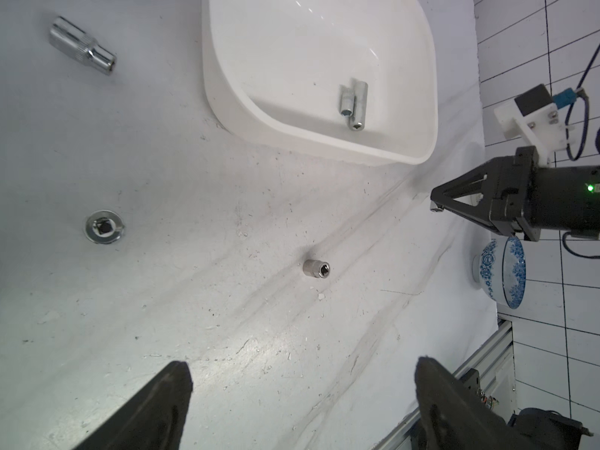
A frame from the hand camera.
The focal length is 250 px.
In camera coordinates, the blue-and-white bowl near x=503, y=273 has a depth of 16.8 in.
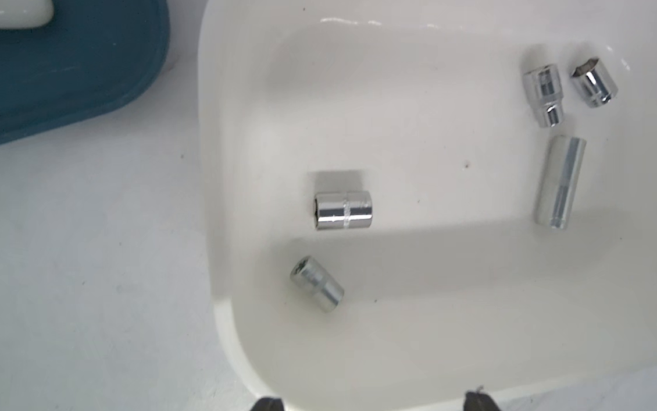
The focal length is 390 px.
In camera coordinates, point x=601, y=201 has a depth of 8.7 in.
